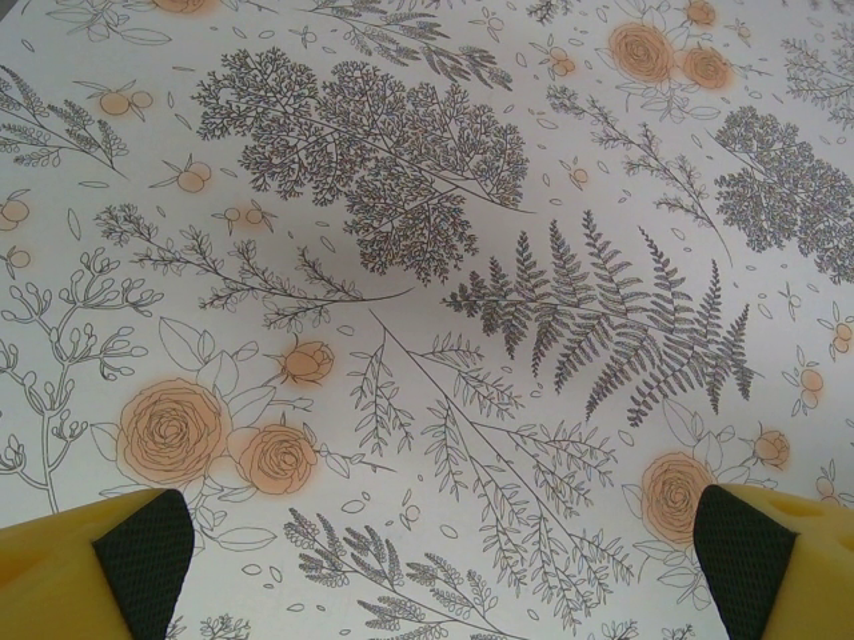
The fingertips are 12.0cm off the table.
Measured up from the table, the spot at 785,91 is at 0.0cm.
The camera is 21.7cm above the table.
